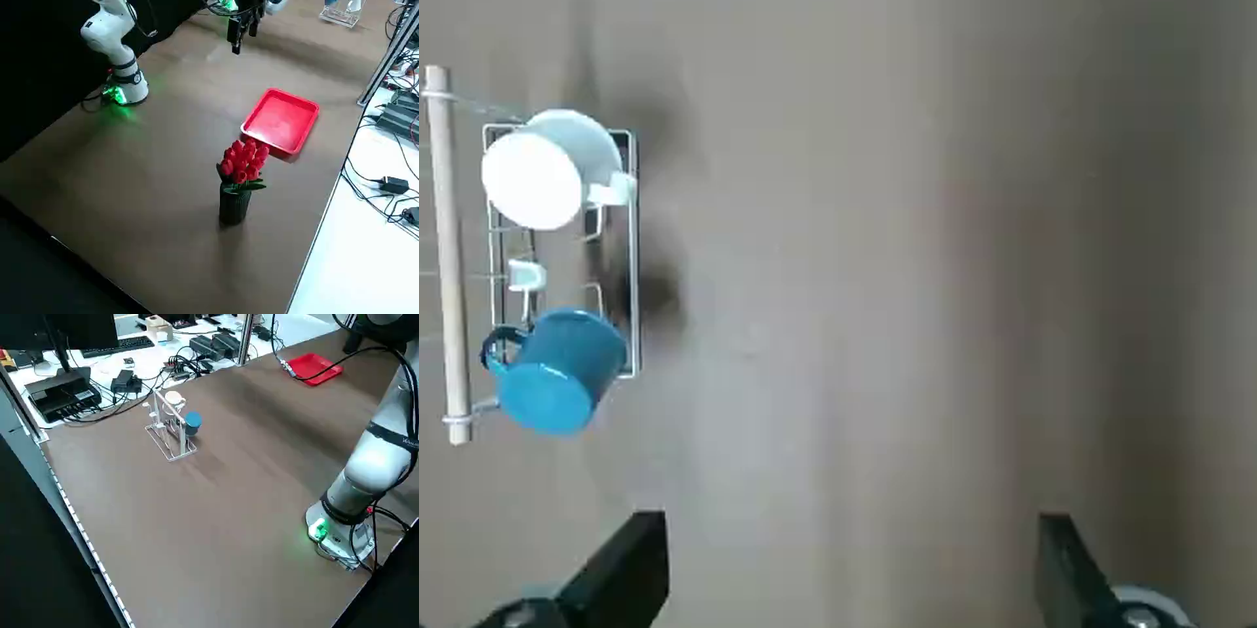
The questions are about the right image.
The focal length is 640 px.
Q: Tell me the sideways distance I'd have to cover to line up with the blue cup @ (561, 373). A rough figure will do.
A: 9 inches to the left.
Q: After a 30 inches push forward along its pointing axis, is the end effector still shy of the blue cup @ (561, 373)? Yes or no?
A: No.
